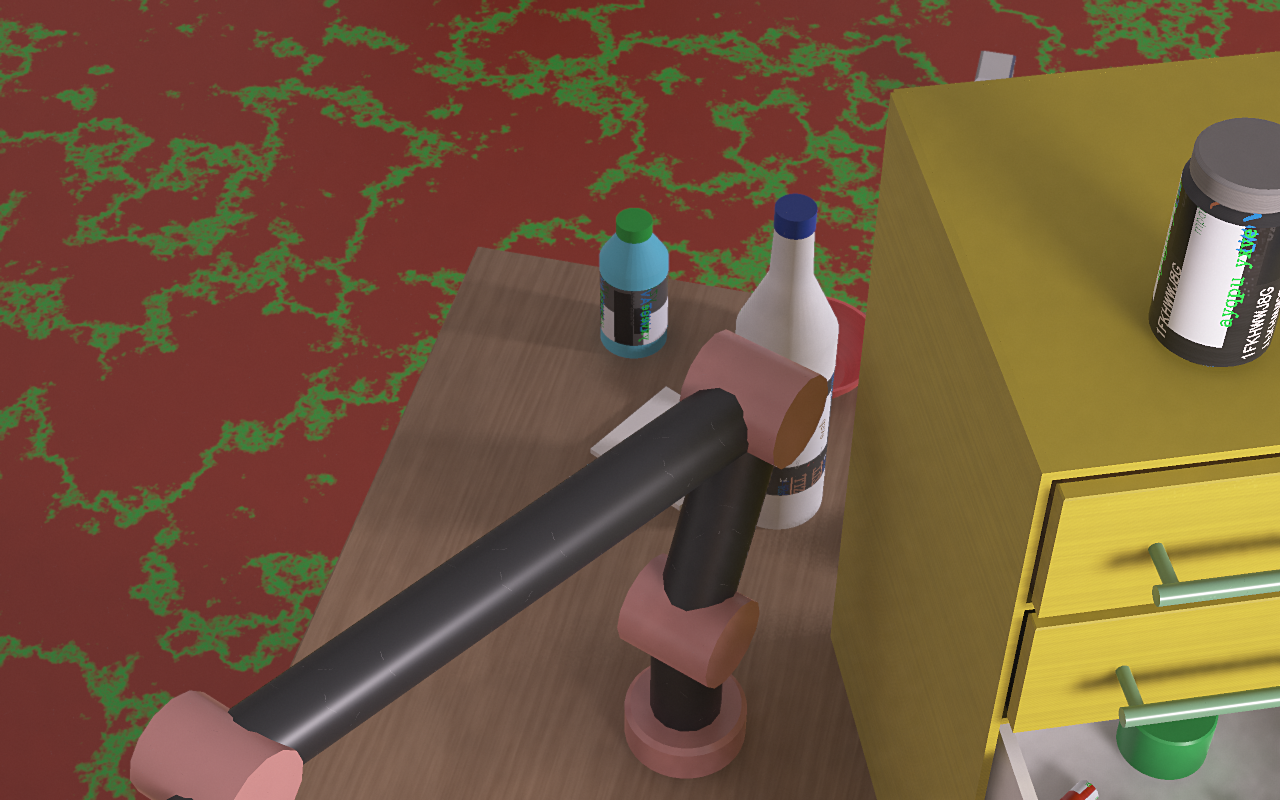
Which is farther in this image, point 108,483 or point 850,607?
point 108,483

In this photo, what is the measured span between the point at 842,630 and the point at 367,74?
2.054m

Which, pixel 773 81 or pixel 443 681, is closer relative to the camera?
pixel 443 681

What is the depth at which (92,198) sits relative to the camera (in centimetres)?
320.9

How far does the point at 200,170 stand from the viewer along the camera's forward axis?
128.17 inches

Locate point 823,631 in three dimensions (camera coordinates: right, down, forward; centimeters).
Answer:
(13.9, 17.5, 162.9)

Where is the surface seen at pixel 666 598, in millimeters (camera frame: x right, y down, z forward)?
(18, 133, 1447)

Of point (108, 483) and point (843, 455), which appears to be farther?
point (108, 483)

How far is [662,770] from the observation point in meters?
1.529

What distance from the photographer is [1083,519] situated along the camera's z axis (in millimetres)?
1060

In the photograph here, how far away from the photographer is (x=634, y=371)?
1.822m

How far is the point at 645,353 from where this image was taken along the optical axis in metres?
1.831

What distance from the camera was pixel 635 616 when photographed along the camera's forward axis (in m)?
1.453

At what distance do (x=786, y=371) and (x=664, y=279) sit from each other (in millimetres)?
433

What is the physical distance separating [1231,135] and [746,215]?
7.071 feet

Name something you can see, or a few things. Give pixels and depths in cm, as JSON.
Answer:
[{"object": "jar", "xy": [1223, 248], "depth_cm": 104.0}]

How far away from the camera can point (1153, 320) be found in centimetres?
110.7

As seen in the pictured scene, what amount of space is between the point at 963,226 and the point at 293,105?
7.659ft
